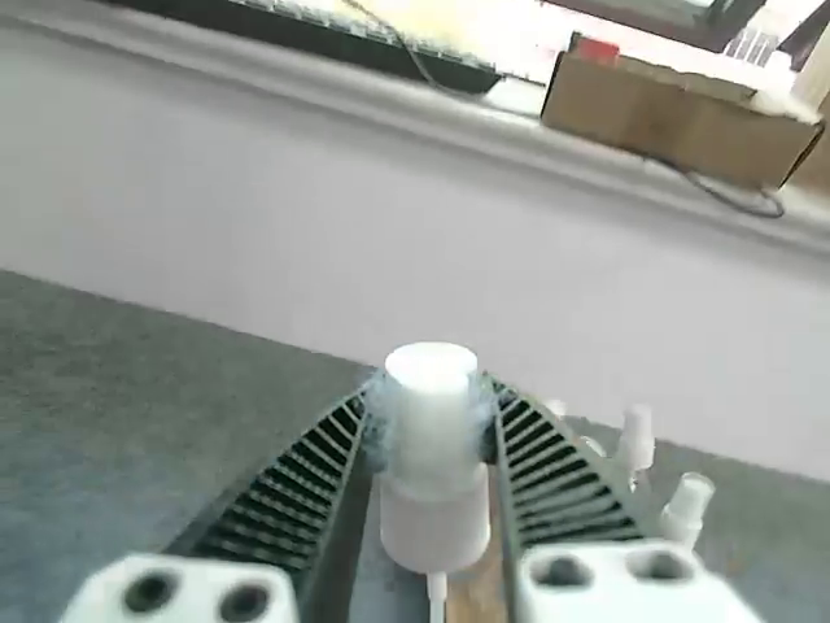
- Not the length, the width: how wide is the cardboard box at 710,126, in centimeters?
= 6.6
- Please, the length of the cardboard box at 710,126, in centimeters?
= 17.3
- Along the viewing direction, how far away is the cardboard box at 710,126, in centimeters?
= 39.3
